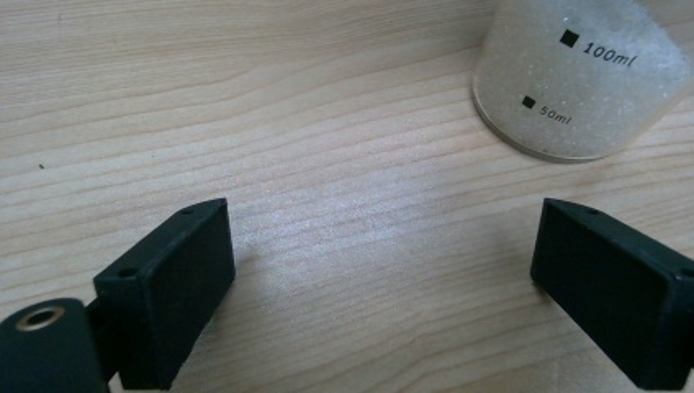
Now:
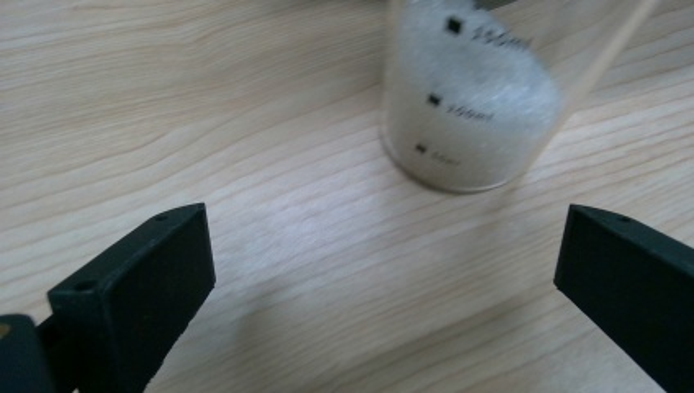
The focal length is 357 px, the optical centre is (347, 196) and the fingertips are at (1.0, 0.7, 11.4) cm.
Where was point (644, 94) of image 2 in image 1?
out of view
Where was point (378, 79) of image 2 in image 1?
[470, 43]
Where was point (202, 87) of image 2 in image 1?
[287, 32]
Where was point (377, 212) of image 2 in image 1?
[465, 169]
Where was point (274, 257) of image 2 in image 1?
[355, 200]
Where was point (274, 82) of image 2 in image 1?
[361, 35]
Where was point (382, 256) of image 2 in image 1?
[469, 212]
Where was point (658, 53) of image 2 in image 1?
out of view
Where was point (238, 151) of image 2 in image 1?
[321, 95]
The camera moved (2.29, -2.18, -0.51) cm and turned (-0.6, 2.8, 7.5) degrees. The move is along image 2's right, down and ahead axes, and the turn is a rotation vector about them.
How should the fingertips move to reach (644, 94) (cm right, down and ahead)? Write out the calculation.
In image 1: out of view, so can't triangulate
Estimated depth ~ 15.7 cm
Right of the camera ~ 13.2 cm
Down from the camera ~ -4.6 cm
Offset = (right, down, depth) - fingertips = (13.2, -4.6, 15.7) - (1.0, 0.7, 11.4) = (12.2, -5.3, 4.3) cm
Between the fingers? no
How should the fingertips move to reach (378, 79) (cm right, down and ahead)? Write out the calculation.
In image 1: (470, 43)
Lens distortion: small
Corrected for the turn = (470, 43) rotated by (0.6, -2.8, -7.5) degrees = (430, 27)
Disparity in x = 430 - 378 = 52 px
Pixels from centre = 430 - 347 = 83 px
Depth = (focal length * move right - pixels from centre * move ahead) / disparity = (357 * 2.29 - 83 * (-0.51)) / 52 = (817.53 - (-42.33)) / 52 = 859.86 / 52 = 16.5 cm
Right of the camera = (x - centre x) * depth / focal length = (378 - 347) * 16.5 / 357 = 1.4 cm
Down from the camera = (y - centre y) * depth / focal length = (79 - 196) * 16.5 / 357 = -5.4 cm
Offset = (right, down, depth) - fingertips = (1.4, -5.4, 16.5) - (1.0, 0.7, 11.4) = (0.4, -6.1, 5.1) cm
Between the fingers? no
